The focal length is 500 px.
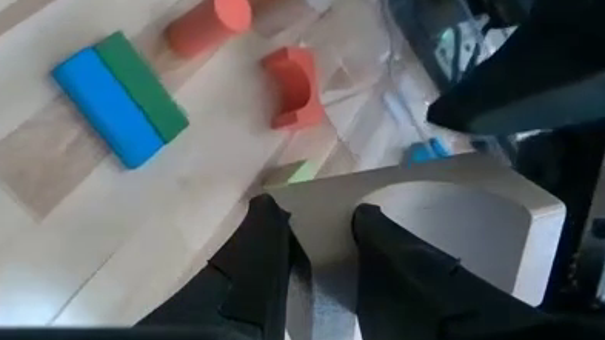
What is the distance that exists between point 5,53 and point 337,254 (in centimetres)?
25.5

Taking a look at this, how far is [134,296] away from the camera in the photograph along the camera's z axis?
298 mm

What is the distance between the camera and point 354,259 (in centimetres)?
9.4

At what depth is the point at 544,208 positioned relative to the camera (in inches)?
4.42

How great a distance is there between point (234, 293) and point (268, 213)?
33 mm

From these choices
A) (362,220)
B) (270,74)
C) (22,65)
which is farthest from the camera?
(270,74)

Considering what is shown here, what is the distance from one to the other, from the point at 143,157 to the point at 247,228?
0.228 meters

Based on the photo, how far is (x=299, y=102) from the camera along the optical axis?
395 mm

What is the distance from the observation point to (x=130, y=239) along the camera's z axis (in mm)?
301

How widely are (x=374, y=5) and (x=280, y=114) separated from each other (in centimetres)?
20.2

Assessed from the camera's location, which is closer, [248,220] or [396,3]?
[248,220]

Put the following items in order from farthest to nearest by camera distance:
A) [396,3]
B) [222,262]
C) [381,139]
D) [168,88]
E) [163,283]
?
1. [396,3]
2. [381,139]
3. [168,88]
4. [163,283]
5. [222,262]

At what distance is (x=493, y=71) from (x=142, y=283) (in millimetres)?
247

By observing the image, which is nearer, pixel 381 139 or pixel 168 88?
pixel 168 88

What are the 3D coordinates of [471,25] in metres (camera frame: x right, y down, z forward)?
(0.180, -0.155, 0.532)

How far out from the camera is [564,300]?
16.9cm

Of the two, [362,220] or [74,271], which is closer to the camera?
[362,220]

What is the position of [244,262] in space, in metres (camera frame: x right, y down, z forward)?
(-0.009, 0.014, 0.075)

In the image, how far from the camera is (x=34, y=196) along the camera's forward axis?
265mm

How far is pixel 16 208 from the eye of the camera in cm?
25.7

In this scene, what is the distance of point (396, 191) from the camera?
0.115m

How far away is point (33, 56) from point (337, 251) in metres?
0.255

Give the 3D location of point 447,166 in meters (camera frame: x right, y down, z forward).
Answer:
(0.036, -0.001, 0.128)
